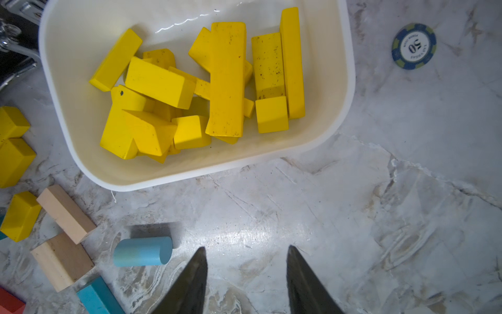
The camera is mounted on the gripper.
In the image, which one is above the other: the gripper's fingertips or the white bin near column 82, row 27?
the white bin near column 82, row 27
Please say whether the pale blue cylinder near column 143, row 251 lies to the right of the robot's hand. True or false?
false
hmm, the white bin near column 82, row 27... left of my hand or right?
left
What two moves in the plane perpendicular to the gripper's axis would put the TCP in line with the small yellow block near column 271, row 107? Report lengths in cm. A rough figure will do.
2 centimetres to the right, 5 centimetres up
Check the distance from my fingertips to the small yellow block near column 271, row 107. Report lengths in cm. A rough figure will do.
12 centimetres
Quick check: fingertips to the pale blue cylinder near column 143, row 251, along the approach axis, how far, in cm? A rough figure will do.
7 centimetres
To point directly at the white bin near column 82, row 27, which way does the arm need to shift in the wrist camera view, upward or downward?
up
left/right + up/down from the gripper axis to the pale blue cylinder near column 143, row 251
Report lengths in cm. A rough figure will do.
12 centimetres to the left, 10 centimetres down
